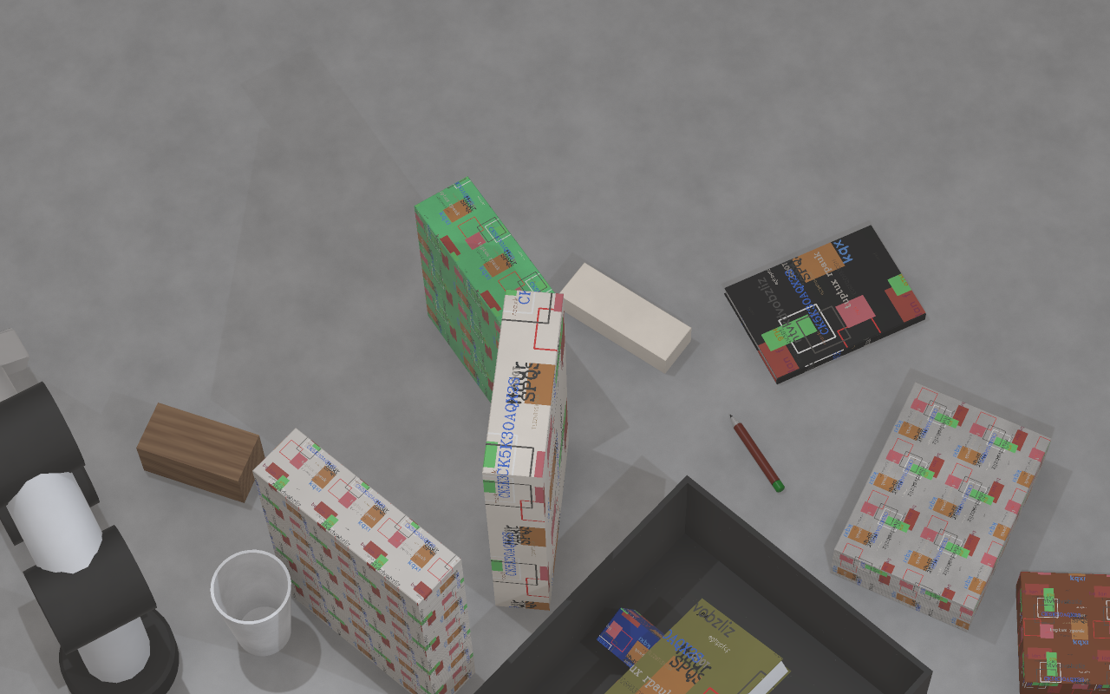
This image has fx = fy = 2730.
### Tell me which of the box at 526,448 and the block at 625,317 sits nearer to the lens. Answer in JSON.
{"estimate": "box"}

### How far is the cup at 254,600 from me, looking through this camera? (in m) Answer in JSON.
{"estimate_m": 2.67}

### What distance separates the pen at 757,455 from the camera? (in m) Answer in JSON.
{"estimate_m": 2.74}

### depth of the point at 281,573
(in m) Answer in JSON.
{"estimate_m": 2.60}

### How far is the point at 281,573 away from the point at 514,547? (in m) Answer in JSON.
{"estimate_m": 0.23}

